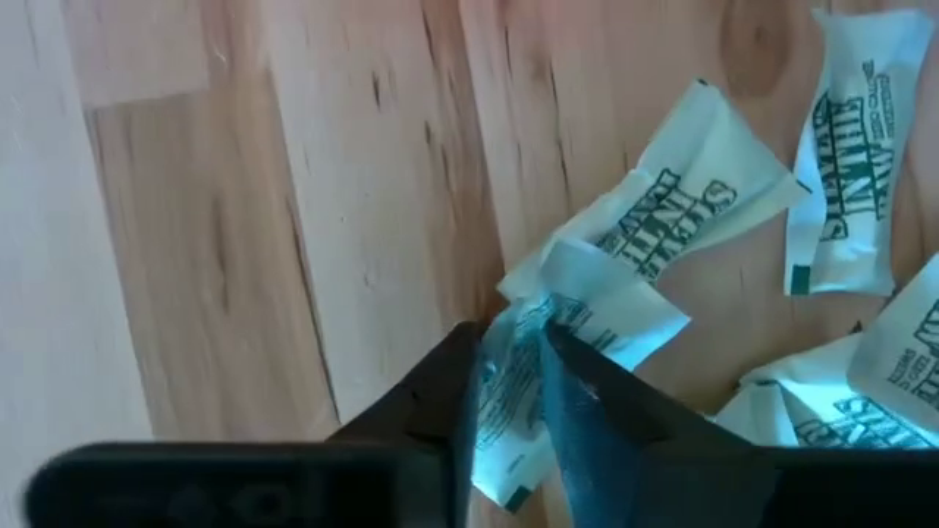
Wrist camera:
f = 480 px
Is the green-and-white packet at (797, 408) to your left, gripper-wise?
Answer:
No.
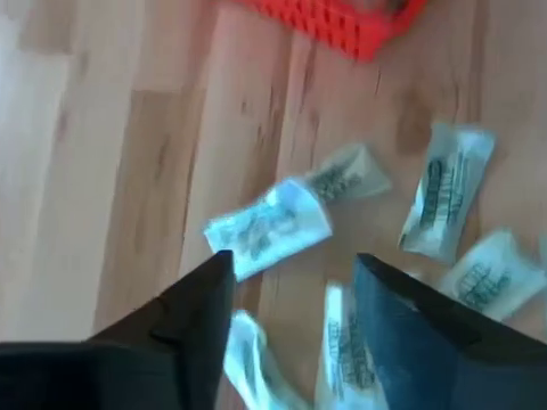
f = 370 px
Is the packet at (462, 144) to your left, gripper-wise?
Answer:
No.
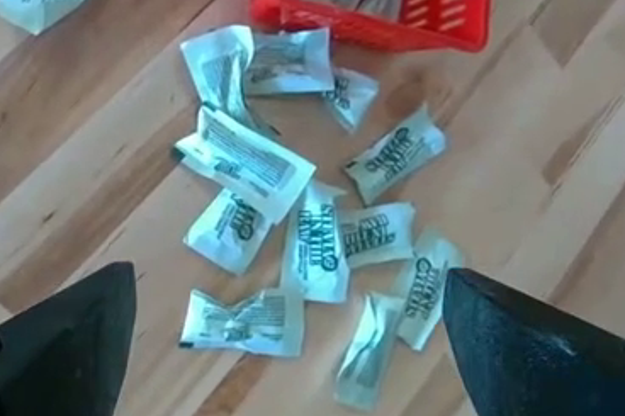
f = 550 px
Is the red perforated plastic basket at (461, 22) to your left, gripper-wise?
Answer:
No.
